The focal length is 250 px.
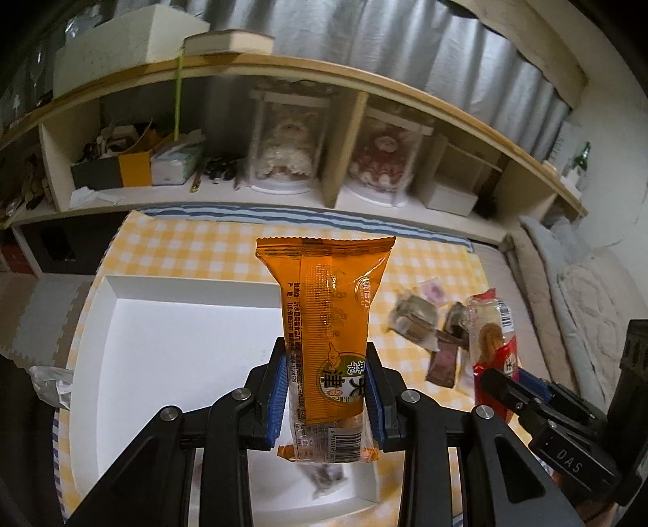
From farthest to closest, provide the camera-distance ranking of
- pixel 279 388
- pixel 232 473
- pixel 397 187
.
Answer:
pixel 397 187
pixel 279 388
pixel 232 473

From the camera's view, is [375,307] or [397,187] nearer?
[375,307]

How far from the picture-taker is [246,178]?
0.479m

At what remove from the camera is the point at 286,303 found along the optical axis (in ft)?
0.322

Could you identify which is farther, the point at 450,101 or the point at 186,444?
the point at 450,101

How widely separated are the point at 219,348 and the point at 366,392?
231 mm

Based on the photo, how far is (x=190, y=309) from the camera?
11.28 inches

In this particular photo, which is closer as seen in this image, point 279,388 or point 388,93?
point 279,388

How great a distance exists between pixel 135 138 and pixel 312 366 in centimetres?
64.2

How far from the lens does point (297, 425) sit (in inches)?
3.95

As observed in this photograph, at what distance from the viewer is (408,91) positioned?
1.019 feet

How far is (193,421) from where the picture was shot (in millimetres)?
64

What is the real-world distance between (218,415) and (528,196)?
94.2 cm

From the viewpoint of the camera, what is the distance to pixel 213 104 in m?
0.481

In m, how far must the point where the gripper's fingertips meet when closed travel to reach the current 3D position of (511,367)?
0.135

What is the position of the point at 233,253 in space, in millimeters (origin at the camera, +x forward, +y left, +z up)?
(364, 142, 44)

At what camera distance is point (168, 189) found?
0.433m

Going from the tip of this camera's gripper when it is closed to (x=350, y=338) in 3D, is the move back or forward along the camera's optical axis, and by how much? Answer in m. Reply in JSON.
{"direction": "back", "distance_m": 0.035}

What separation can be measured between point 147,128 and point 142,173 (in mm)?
112

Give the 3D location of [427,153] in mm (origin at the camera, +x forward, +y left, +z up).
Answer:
(561, -270, 343)

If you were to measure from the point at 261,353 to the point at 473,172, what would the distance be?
0.706m

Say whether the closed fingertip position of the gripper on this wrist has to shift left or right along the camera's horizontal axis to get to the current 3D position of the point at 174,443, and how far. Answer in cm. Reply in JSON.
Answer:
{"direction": "left", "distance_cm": 4.3}

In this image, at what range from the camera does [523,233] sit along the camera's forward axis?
21.45 inches

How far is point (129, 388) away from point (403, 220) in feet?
1.882

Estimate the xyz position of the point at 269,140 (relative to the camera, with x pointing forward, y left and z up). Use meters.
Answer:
(0.431, 0.112, 0.281)

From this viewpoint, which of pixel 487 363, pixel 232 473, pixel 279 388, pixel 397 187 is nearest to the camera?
pixel 232 473

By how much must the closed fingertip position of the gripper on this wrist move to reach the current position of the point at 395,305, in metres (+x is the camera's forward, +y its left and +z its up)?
(0.258, -0.111, -0.001)
